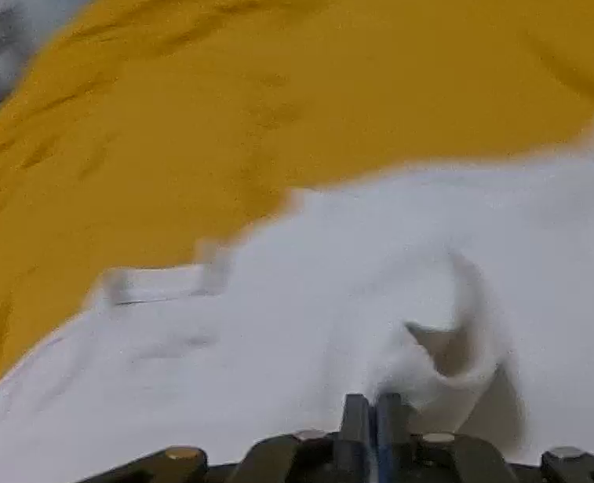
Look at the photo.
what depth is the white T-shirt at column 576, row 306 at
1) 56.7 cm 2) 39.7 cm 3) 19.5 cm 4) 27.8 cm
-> 3
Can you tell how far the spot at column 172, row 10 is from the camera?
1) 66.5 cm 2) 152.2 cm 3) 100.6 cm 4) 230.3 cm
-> 3
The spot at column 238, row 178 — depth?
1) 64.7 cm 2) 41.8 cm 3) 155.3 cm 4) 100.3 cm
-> 2
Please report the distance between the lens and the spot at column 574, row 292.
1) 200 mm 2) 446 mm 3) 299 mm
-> 1
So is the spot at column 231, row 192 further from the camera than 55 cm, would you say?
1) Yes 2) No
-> 2
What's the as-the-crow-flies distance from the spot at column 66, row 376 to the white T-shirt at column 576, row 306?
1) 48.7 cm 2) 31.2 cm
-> 2
